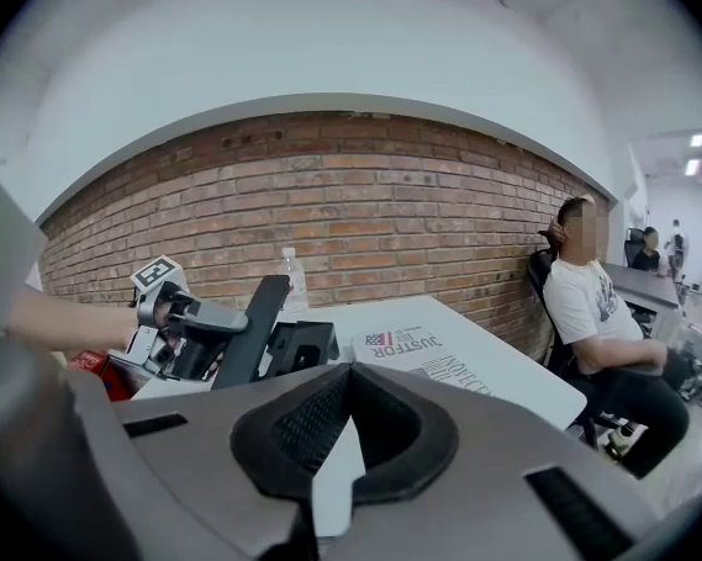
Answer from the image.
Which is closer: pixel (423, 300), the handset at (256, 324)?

The handset at (256, 324).

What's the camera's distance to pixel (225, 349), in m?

Estimated at 0.209 meters.

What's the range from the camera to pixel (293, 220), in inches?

Somewhere near 23.6 inches.

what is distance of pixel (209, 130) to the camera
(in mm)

Approximately 473 millimeters.

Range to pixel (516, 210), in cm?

The camera is 70.0 centimeters from pixel (516, 210).

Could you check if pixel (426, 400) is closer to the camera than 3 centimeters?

no

